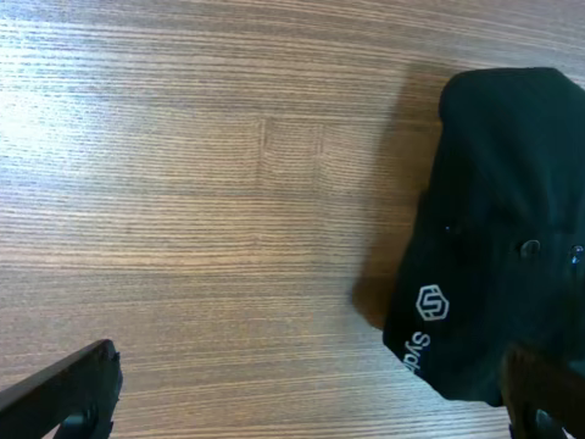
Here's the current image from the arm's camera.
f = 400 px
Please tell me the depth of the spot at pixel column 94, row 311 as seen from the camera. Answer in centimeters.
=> About 25.2 cm.
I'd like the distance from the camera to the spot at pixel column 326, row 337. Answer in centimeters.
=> The depth is 28.5 cm.
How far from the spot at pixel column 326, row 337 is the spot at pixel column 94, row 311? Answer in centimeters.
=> ~15.4 cm
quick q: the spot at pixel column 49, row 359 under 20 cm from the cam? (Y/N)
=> N
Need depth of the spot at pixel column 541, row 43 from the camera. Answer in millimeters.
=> Somewhere near 259 mm.
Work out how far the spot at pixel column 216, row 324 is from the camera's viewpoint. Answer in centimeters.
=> Approximately 26.8 cm.
